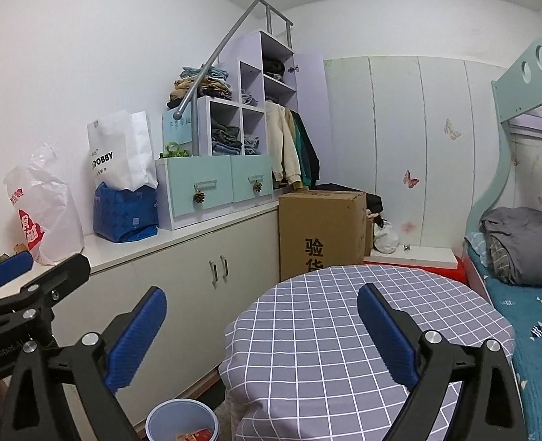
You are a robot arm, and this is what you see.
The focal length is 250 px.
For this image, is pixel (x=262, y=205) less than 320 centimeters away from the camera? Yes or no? yes
